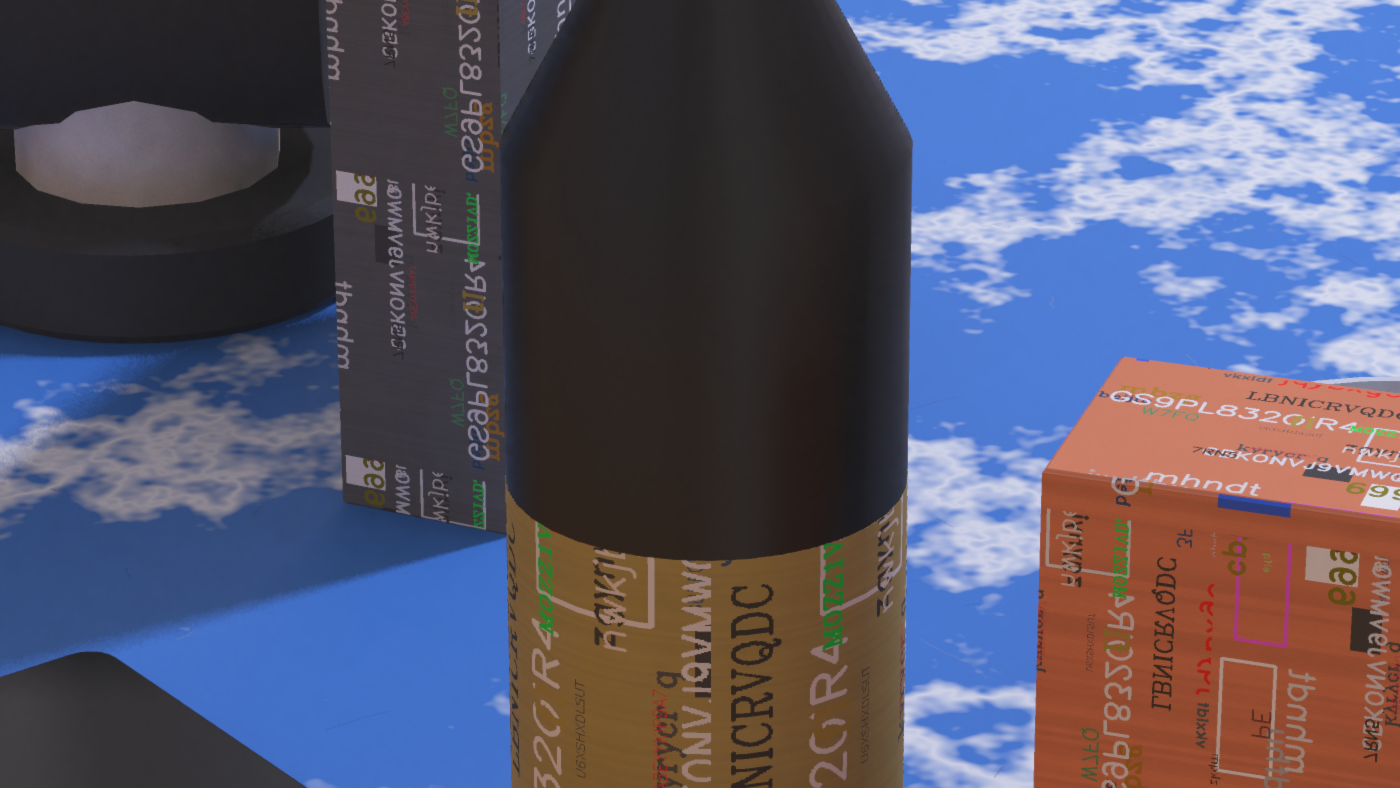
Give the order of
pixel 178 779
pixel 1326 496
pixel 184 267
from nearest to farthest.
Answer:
pixel 1326 496 → pixel 178 779 → pixel 184 267

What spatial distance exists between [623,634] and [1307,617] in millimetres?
173

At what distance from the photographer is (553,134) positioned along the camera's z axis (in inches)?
41.71

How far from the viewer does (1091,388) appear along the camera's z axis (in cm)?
154.0

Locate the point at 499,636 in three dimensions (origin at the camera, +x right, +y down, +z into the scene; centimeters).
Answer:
(-5.5, 6.6, 138.8)

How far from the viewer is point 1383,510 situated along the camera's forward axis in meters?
0.965

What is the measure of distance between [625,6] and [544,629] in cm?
14.1

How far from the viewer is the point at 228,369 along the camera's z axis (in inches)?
61.20

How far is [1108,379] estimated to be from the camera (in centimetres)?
102.2

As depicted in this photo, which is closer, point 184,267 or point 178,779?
point 178,779

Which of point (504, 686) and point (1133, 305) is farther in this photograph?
point (1133, 305)

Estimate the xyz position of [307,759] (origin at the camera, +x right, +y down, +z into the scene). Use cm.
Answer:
(-10.2, 9.5, 132.3)

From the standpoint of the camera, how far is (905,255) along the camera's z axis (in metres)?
1.081

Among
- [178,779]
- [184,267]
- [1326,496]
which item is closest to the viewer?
[1326,496]

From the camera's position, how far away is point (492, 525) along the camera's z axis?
144.6cm

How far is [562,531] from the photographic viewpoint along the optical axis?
108.6 centimetres

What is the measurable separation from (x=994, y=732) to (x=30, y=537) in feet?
0.961

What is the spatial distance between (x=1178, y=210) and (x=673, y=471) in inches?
24.85

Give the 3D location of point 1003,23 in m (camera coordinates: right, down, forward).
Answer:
(0.110, -0.134, 1.838)

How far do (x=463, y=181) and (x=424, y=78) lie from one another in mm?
31

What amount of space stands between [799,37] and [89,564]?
44.0cm

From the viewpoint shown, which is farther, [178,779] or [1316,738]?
[178,779]

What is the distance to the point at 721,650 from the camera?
1.083 metres
